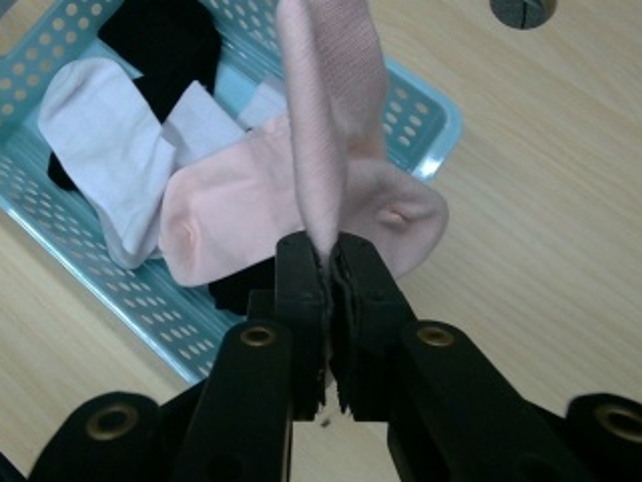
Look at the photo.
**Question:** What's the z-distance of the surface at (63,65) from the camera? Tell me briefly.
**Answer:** The surface at (63,65) sits about 333 millimeters away.

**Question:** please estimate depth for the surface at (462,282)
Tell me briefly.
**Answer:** The surface at (462,282) sits about 318 millimeters away.

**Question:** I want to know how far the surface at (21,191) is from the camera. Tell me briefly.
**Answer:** 274 millimeters from the camera.

